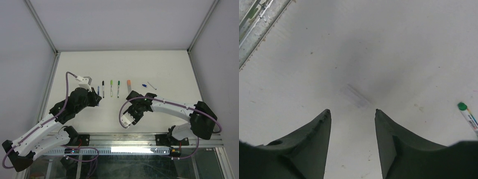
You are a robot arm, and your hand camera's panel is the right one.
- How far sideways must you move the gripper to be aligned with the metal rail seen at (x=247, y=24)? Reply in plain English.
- Roughly 9 centimetres left for the metal rail seen at (x=247, y=24).
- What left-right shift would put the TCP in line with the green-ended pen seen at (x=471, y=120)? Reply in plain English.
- That's 18 centimetres right.
